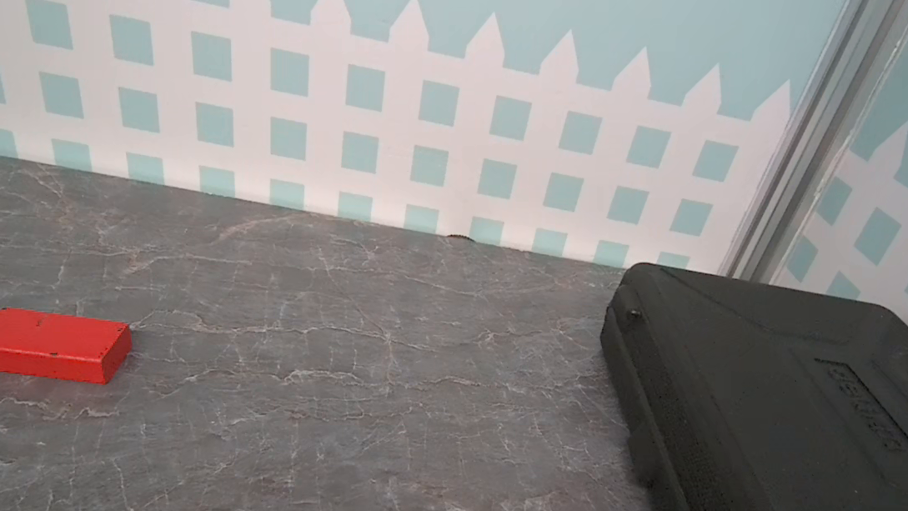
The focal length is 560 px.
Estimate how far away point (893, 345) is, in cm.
33.5
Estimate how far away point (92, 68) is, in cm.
45.8
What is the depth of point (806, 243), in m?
0.493
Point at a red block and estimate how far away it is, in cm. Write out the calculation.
Location: (33, 343)
Edge pixels: (45, 376), (53, 313)
Apparent size = sqrt((53 - 45)**2 + (376 - 313)**2) = 64 px
Physical size ~ 3.2 cm
Distance from the camera = focal length * physical size / apparent size = 560 * 3.2 / 64 = 28.0 cm
